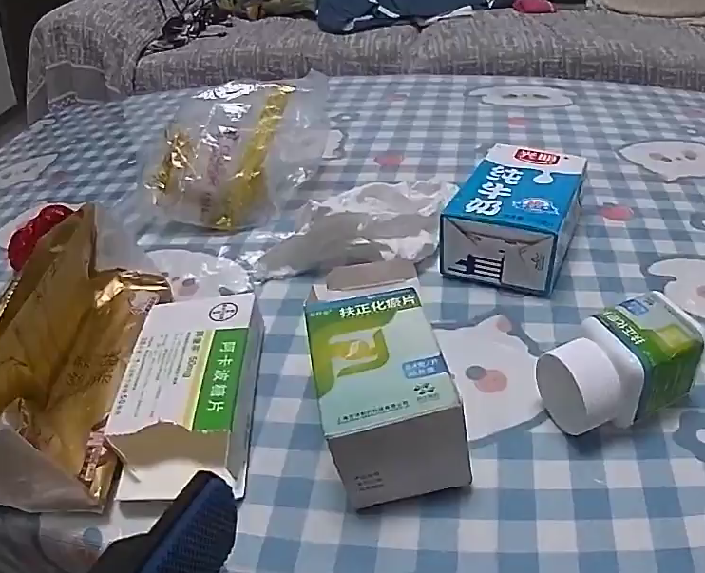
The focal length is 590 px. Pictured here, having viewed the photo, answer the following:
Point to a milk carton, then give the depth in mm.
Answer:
[511, 218], 297 mm

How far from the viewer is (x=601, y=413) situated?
0.694 ft

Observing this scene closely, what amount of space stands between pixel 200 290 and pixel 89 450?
13.4cm

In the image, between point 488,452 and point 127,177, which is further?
point 127,177

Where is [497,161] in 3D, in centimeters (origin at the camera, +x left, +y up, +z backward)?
(-9.0, 8.1, -36.0)

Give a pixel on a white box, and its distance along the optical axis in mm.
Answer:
(196,376), 256 mm

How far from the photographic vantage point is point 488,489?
0.216m

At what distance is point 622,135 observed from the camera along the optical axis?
1.606 ft

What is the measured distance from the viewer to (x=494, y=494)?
21.4 centimetres

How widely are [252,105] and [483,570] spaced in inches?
13.10

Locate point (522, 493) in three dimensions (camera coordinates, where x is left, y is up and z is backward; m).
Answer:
(-0.064, -0.081, -0.212)

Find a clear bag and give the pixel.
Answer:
(231, 155)

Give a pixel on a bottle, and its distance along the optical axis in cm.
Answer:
(620, 368), 21.0 cm

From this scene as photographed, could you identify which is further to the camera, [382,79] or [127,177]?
[382,79]

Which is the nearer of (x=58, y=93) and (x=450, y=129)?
(x=450, y=129)

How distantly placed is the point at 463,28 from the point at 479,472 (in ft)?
3.564

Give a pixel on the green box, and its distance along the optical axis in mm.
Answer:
(390, 397), 198 mm

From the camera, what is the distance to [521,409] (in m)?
0.247

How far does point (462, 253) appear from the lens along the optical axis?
0.320 metres

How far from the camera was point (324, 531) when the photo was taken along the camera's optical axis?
0.211 metres

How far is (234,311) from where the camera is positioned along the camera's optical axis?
0.292m

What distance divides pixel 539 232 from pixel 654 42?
0.993 metres
